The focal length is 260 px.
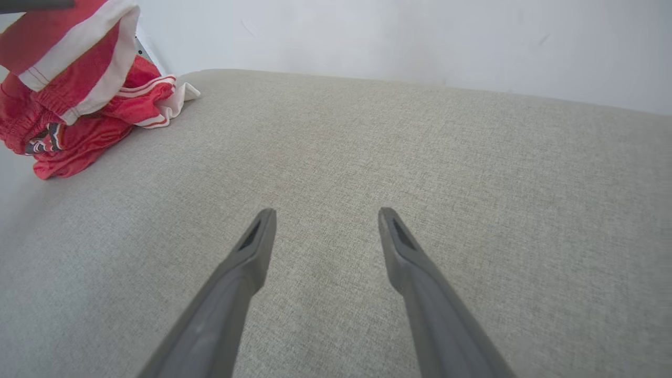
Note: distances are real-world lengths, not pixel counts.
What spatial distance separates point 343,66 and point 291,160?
372mm

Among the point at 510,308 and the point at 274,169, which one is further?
the point at 274,169

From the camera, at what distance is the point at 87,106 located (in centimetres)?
27.9

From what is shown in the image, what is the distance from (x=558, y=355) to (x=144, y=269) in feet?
0.797

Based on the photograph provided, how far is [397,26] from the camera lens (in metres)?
0.412

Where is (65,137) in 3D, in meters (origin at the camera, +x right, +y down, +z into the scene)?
(-0.309, -0.057, 0.281)

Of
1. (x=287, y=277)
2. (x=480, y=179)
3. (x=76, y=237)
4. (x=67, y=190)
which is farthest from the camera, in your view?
(x=67, y=190)

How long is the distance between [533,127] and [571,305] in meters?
0.150

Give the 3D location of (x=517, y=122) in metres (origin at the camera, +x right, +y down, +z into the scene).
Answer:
(0.155, -0.055, 0.215)

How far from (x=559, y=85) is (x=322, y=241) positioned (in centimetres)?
41.5

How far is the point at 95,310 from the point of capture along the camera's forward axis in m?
0.169

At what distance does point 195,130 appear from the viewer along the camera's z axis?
0.962 ft

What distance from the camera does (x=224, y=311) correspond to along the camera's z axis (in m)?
0.063

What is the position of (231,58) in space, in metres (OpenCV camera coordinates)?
(-0.273, -0.341, 0.671)

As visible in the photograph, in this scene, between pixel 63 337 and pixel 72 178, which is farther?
pixel 72 178

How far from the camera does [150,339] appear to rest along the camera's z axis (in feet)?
0.483

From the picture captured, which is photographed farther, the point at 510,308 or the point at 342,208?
the point at 342,208

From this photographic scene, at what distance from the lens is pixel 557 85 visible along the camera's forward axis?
0.351 meters

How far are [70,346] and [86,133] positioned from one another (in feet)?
0.817

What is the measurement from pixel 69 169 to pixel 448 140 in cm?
41.9

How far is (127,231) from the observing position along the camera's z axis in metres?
0.206

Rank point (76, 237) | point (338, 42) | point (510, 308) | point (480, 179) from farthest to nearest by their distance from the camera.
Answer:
point (338, 42) → point (76, 237) → point (480, 179) → point (510, 308)

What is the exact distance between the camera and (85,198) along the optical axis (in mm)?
255
